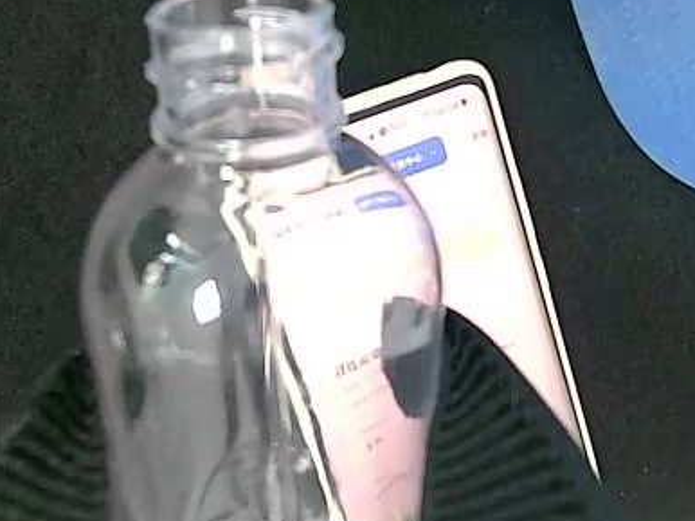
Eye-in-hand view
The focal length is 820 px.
Input: Tell me the distance between the camera and the point at x=487, y=433.
Output: 10.3 centimeters
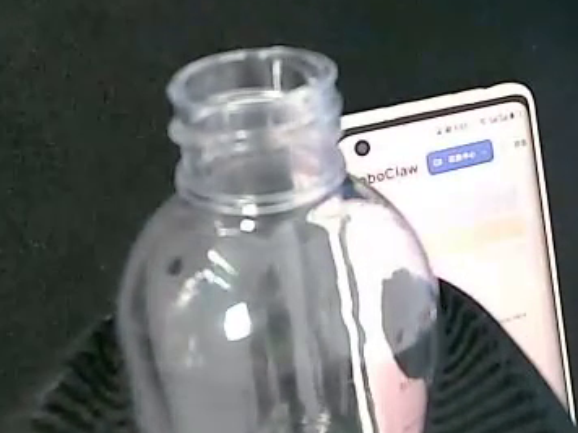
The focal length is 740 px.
Input: Tell me the distance between the camera and the point at x=172, y=65.
Output: 21.7 centimeters
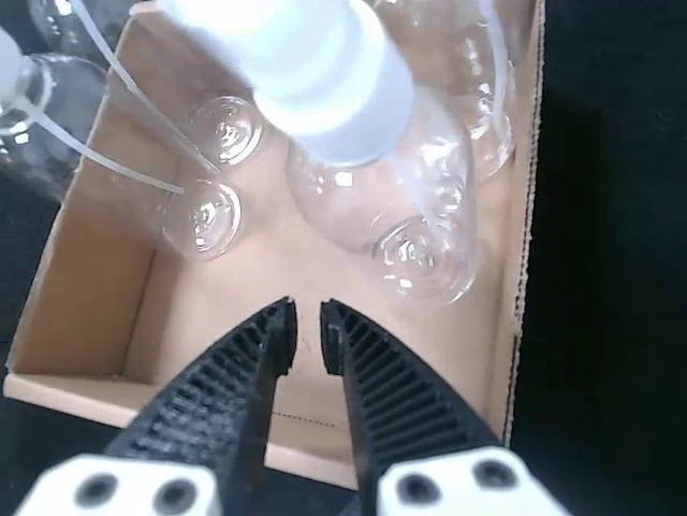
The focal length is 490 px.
Input: Tell me the distance between the camera and the point at x=216, y=403.
Output: 9.4 centimeters
